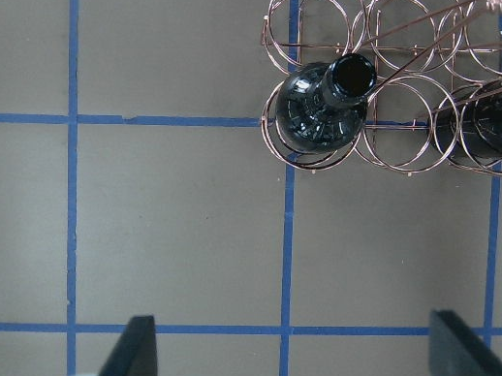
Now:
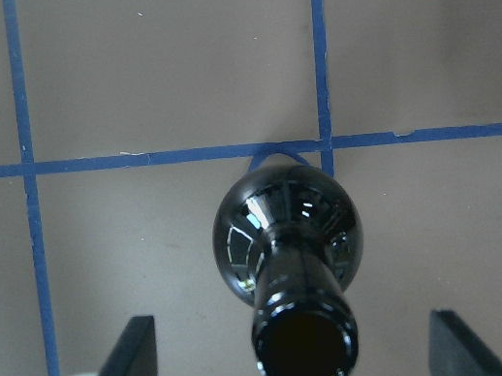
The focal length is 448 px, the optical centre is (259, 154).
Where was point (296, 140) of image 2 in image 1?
[51, 114]
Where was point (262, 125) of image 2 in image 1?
[28, 101]
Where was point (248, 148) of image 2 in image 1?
[17, 116]
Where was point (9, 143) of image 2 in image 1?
out of view
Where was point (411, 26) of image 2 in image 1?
[139, 42]
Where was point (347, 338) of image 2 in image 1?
moved
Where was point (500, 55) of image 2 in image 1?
[201, 69]
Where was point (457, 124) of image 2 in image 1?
[168, 115]
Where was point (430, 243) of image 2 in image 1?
[144, 199]
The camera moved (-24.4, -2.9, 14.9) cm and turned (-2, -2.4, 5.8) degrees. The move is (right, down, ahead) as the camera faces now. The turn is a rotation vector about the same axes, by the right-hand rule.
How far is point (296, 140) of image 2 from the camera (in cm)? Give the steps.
In image 1: (51, 114)
Lens distortion: small
Without the rotation = (51, 114) rotated by (2, 2.4, -5.8) degrees = (69, 119)
Parallax in x = 69 - 296 = -227 px
Pixels from centre = 69 - 259 = -190 px
Depth = (focal length * move right - pixels from centre * move ahead) / parallax = (448 * (-24.4) - (-190) * 14.9) / (-227) = (-10931.2 - (-2831)) / (-227) = -8100.2 / (-227) = 35.7 cm
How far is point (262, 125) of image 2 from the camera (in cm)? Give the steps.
In image 1: (28, 101)
Lens distortion: small
Without the rotation = (28, 101) rotated by (2, 2.4, -5.8) degrees = (46, 109)
Parallax in x = 46 - 262 = -216 px
Pixels from centre = 46 - 259 = -213 px
Depth = (focal length * move right - pixels from centre * move ahead) / parallax = (448 * (-24.4) - (-213) * 14.9) / (-216) = (-10931.2 - (-3173.7)) / (-216) = -7757.5 / (-216) = 35.9 cm
